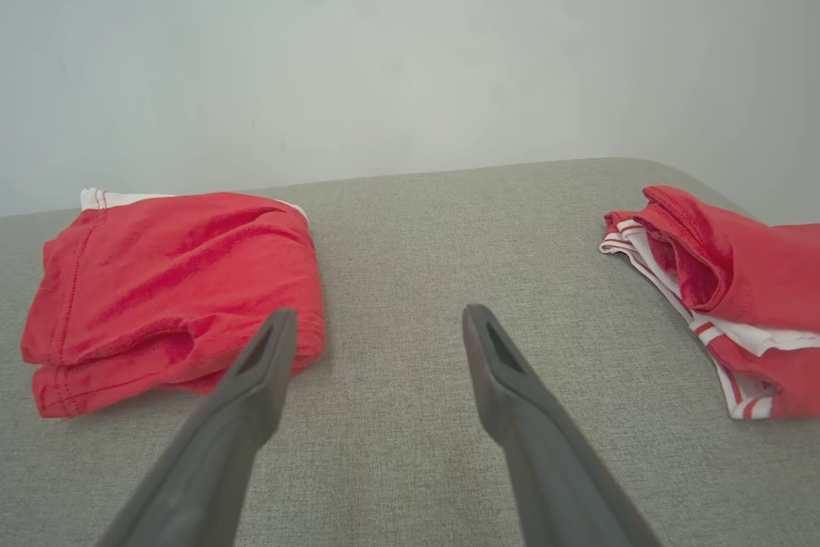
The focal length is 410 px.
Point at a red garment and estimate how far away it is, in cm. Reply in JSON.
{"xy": [174, 270], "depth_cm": 24.5}
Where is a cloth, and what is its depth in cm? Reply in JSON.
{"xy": [809, 320], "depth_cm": 21.4}
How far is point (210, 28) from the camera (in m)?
0.53
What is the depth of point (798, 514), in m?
0.17
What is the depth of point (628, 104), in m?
0.58
